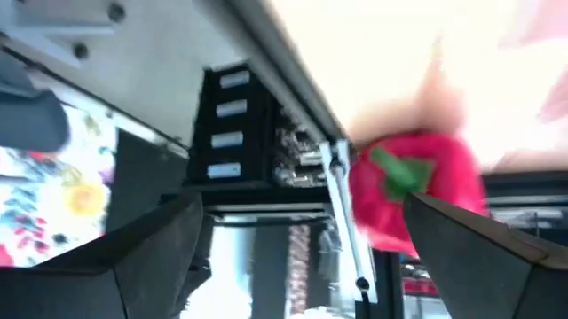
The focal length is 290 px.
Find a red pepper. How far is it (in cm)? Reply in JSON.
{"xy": [417, 162], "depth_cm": 15.4}
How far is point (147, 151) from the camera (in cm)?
233.7
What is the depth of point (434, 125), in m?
0.167
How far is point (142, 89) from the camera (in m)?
1.681
